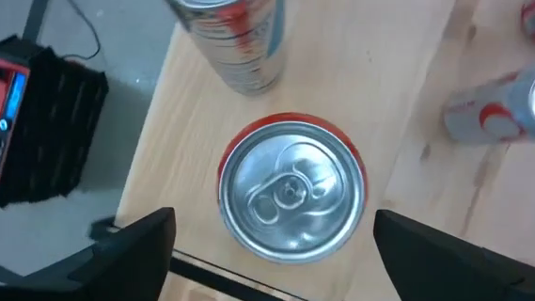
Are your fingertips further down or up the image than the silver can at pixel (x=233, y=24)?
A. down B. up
A
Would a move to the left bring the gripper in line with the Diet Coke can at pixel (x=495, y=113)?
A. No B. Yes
A
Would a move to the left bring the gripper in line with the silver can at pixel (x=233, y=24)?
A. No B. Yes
B
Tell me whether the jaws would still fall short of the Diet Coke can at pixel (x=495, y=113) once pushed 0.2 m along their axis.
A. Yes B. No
B
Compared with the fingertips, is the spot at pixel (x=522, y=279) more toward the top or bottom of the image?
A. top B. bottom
B
